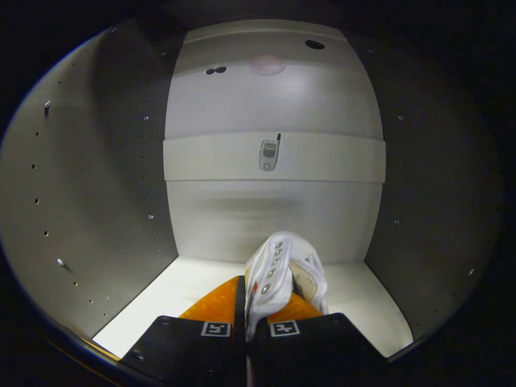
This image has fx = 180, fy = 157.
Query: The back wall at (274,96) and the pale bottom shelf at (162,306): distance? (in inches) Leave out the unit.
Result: 14.1
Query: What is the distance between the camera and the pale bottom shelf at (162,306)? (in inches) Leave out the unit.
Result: 5.9
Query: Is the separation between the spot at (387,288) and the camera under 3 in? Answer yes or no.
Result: No
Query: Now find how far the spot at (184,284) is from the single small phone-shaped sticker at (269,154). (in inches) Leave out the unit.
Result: 9.7
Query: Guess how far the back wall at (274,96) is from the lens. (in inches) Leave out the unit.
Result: 8.6
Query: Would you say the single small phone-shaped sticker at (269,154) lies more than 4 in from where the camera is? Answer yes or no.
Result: Yes
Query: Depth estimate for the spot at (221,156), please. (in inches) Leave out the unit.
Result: 9.5
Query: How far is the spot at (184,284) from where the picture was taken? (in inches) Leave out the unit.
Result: 8.2
